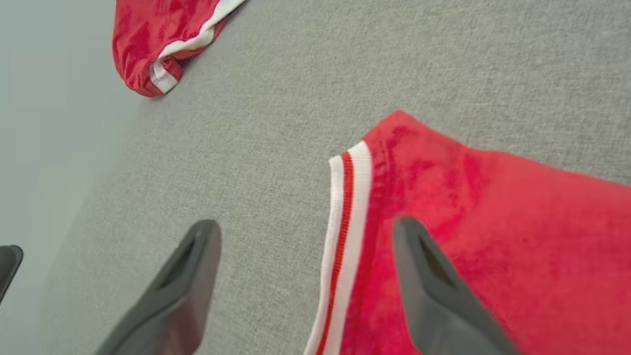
[request] depth check: point (239,106) vs point (294,252), which is farther
[reply] Point (239,106)
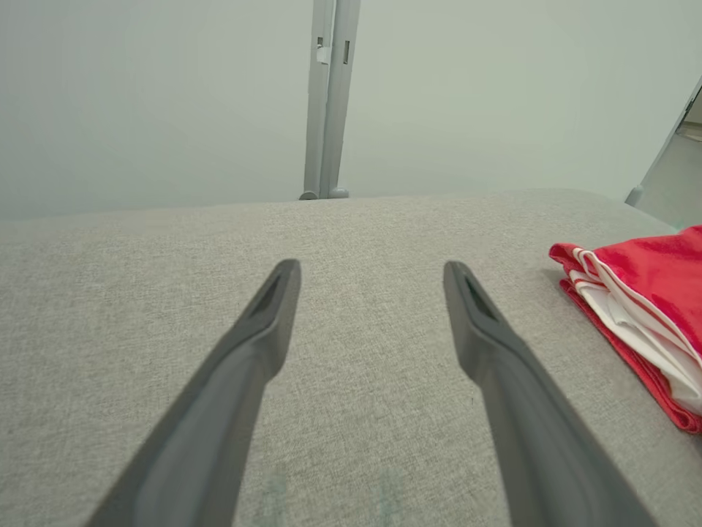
[request] depth check: point (183,246) vs point (675,505), which is farther
[reply] Point (183,246)
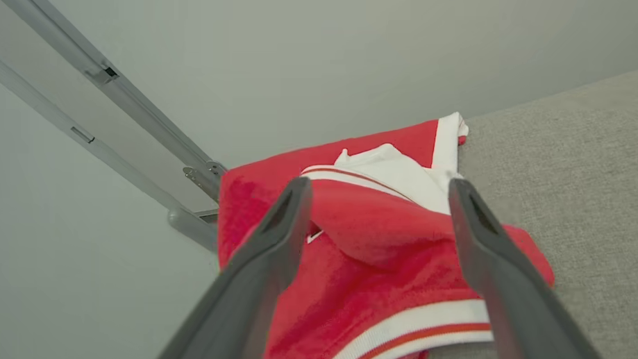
[request] depth check: point (32,96) vs point (132,146), which is farther
[reply] Point (132,146)
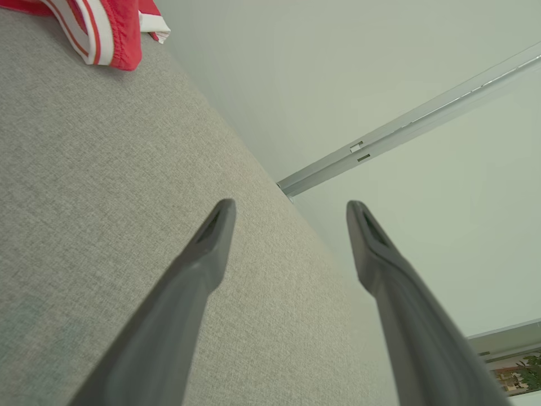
[request] depth check: point (192,131) vs point (498,298), which is farther
[reply] Point (498,298)
